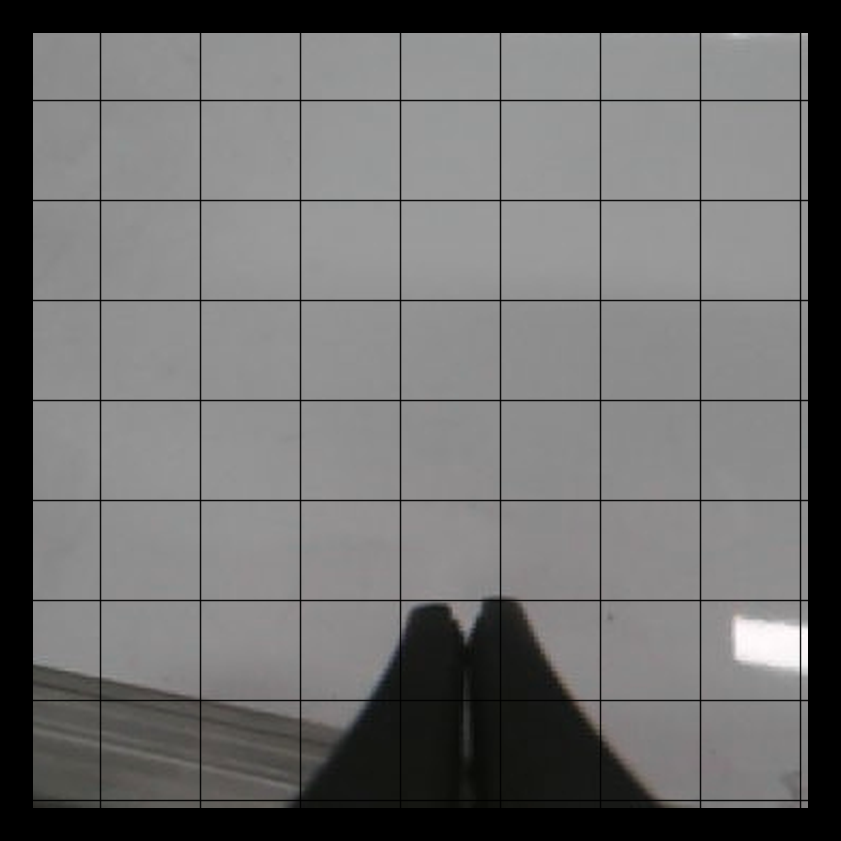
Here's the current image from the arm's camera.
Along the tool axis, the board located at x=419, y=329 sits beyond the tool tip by 0.065 meters.
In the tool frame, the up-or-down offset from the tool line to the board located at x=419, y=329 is 0.021 meters up.
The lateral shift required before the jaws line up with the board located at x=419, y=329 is 0.008 meters left.
